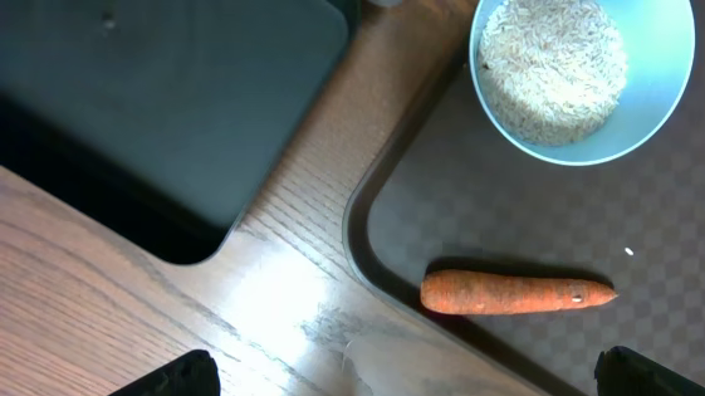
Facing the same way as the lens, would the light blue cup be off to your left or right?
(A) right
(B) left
A
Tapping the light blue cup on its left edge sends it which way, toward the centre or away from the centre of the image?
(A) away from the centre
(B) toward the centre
A
